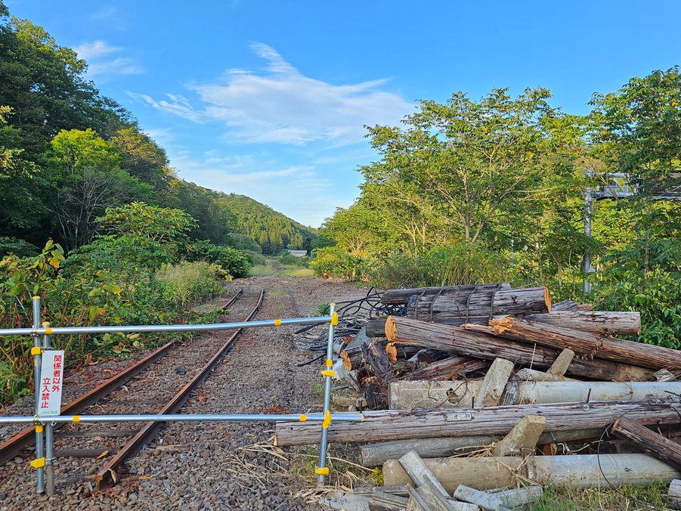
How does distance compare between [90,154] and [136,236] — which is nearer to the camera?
[136,236]

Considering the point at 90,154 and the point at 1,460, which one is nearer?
the point at 1,460

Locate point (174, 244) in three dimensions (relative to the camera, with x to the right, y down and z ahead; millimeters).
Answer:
(-7302, -479, 20087)

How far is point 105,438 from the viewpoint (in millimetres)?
4471

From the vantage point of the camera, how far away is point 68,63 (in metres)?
44.8

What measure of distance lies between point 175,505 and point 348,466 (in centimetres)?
140

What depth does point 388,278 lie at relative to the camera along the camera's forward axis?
50.6ft

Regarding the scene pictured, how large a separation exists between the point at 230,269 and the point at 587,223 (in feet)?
84.3

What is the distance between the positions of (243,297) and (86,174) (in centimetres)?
1816

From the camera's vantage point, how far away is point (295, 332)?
1064cm

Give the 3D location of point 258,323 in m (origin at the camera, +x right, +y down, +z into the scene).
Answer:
(-0.62, 0.52, 3.48)

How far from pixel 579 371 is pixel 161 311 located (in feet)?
30.4

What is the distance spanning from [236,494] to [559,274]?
37.5 feet

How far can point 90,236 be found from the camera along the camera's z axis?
33.0 metres

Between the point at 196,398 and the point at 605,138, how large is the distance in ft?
35.4

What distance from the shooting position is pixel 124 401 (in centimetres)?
575

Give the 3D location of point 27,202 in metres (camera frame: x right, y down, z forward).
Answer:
(-16.23, -2.72, 23.78)

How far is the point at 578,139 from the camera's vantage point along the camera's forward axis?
1447 centimetres

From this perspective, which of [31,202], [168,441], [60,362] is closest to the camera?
[60,362]

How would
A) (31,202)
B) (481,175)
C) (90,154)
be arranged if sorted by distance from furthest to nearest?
(90,154), (31,202), (481,175)

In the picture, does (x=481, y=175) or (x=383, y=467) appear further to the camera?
(x=481, y=175)

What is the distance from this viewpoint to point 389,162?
714 inches

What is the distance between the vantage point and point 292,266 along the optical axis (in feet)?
177
